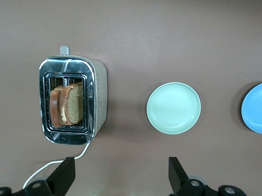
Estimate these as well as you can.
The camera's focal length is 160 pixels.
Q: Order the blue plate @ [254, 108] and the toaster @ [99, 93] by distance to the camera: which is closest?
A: toaster
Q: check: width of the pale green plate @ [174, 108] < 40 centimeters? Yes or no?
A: Yes
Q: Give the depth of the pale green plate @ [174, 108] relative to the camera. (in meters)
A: 0.599
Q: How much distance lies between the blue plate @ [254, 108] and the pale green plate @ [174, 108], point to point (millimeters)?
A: 298
